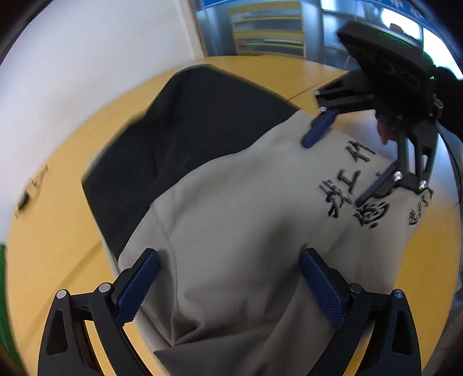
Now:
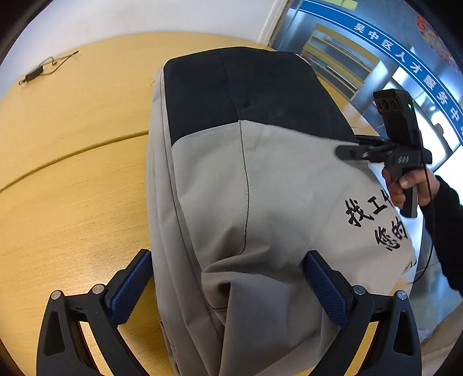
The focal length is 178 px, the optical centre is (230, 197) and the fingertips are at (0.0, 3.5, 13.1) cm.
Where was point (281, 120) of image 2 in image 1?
[189, 164]
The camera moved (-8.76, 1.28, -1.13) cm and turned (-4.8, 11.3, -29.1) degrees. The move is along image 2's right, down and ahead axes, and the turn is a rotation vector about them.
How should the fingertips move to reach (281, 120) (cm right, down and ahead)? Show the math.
In image 1: (189, 164)
Lens distortion: significant, but it mostly cancels in the depth
Without the rotation = (189, 164) rotated by (4.8, -11.3, 29.1) degrees = (177, 120)
Parallax in x = 177 - 281 = -104 px
Pixels from centre = 177 - 230 = -53 px
Depth = (focal length × move right - pixels from centre × move ahead) / parallax = (178 × (-8.76) - (-53) × (-1.13)) / (-104) = (-1559.28 - 59.89) / (-104) = -1619.17 / (-104) = 15.6 cm
Right of the camera ≈ 4.9 cm
Down from the camera ≈ -7.5 cm
From the fingertips = (right, down, depth) - fingertips = (4.9, -7.5, 15.6) - (0.0, 3.5, 13.1) = (4.9, -11.0, 2.5) cm
Between the fingers? no
